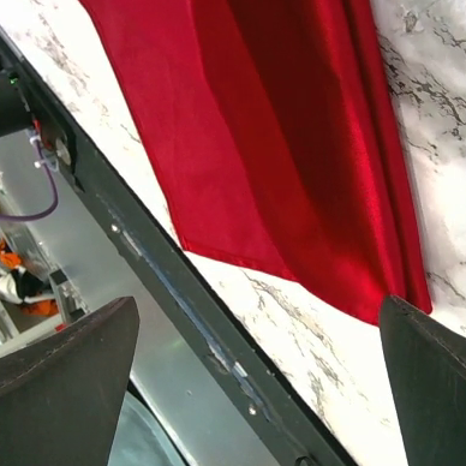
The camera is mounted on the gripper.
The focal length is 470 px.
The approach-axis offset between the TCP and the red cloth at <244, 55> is 4.5 inches.
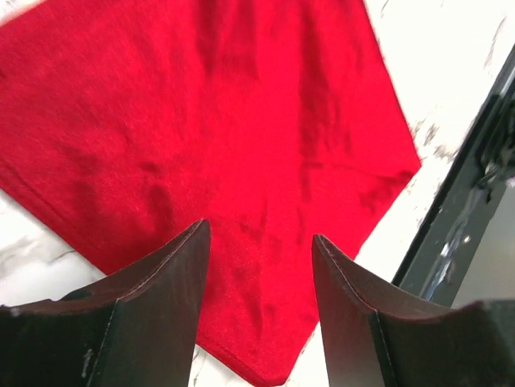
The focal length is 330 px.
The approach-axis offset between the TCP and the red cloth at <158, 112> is 2.5 inches.
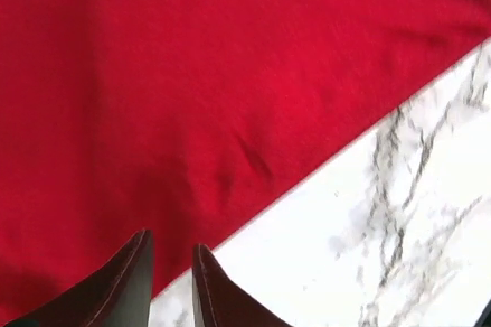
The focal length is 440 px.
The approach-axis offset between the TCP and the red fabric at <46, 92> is 1.7 inches.
